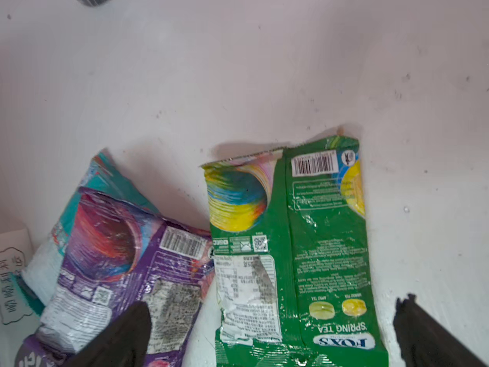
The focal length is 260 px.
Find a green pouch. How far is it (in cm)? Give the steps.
Location: (293, 252)
Edge pixels: (215, 276), (368, 255)
Size in pixels = √((368 − 215)² + (276 − 255)²) = 154 px
True size ≈ 12.4 cm
Distance from the camera = focal length × true size ÷ size in pixels = 260 × 12.4 ÷ 154 = 20.9 cm
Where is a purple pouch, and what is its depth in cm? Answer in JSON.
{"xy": [120, 256], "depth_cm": 21.0}
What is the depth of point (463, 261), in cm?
18.9
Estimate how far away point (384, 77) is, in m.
0.211
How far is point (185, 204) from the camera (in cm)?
25.7
